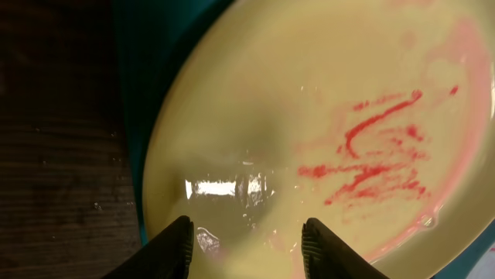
Operator: how much sideways and how much vertical for the gripper to target the plate at (326, 116)
Roughly is fine. Say it as you would aloud.
Robot: right three centimetres, up three centimetres
Operator: What is the remaining forward travel for the fingers to reach the plate at (326, 116)? Roughly is fine. Say it as you would aloud.
Robot: three centimetres
